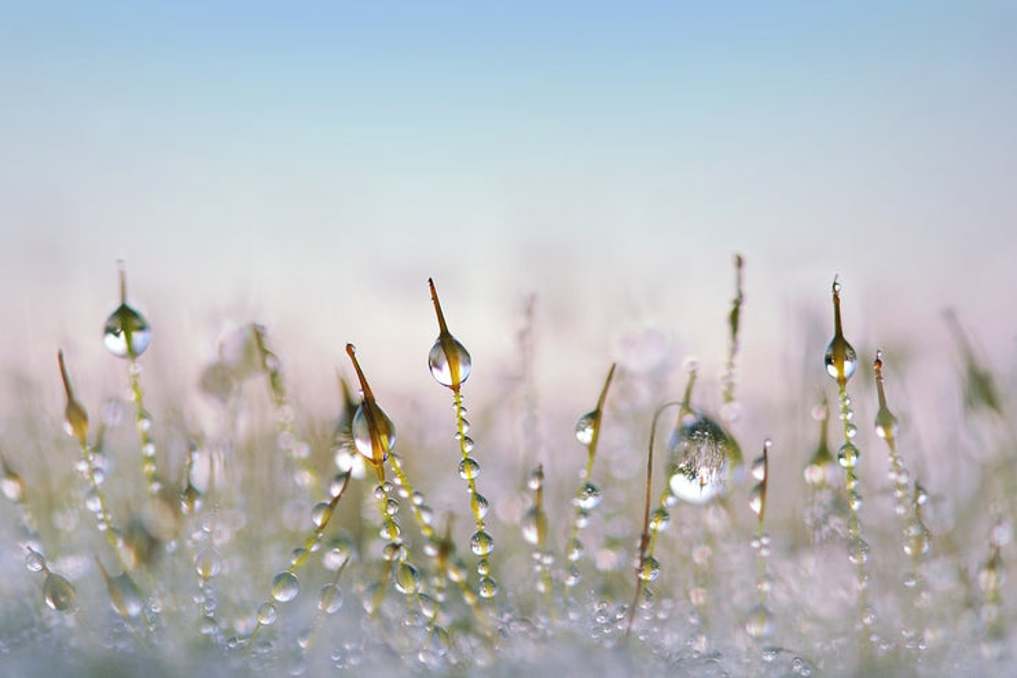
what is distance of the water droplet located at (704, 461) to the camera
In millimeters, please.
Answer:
~44mm
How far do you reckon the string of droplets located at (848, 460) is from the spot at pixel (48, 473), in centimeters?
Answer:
~3.1cm
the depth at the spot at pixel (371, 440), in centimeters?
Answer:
~4.1cm
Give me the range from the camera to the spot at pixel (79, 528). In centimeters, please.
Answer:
~5.0cm
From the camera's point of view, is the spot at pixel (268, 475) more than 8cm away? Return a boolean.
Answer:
False
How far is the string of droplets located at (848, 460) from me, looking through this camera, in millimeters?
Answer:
~43mm
